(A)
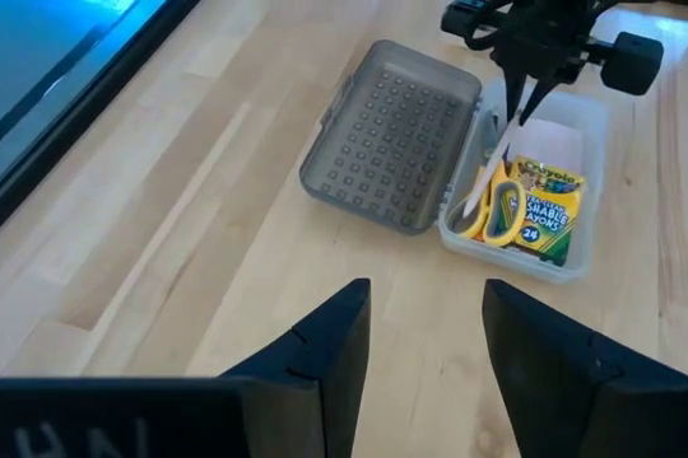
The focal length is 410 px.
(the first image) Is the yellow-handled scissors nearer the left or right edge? right
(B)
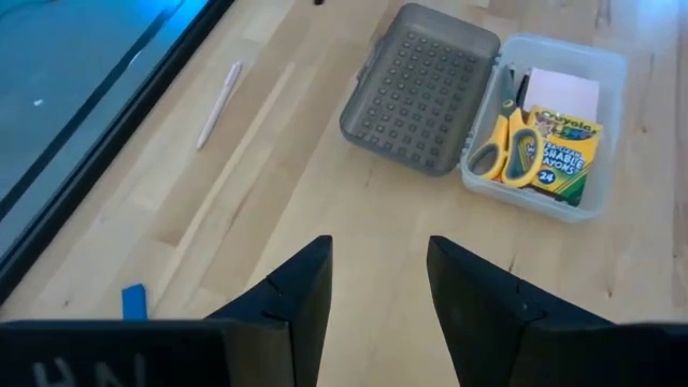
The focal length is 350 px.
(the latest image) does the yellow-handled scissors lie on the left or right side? right
